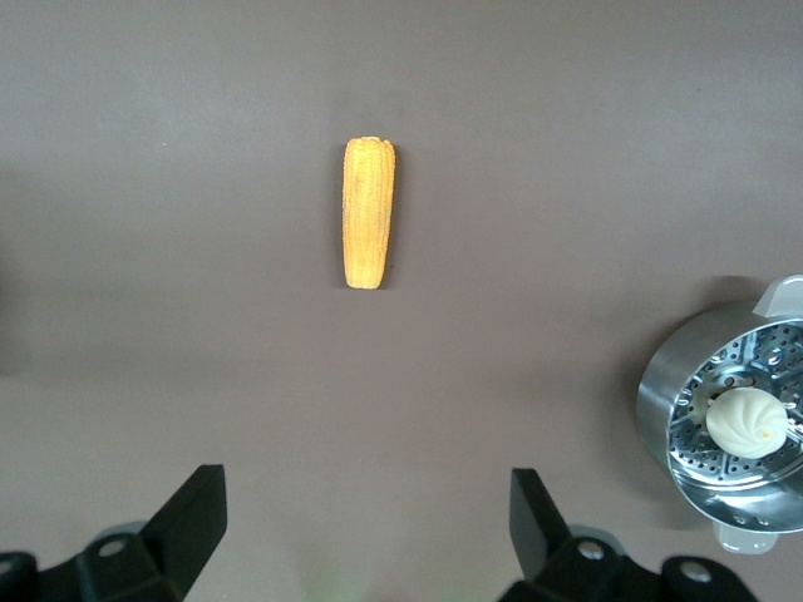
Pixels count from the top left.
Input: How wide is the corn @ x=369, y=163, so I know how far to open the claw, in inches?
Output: 1.9 in
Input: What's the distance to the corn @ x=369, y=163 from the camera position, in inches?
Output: 18.8 in
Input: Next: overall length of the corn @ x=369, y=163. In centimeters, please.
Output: 15.2 cm
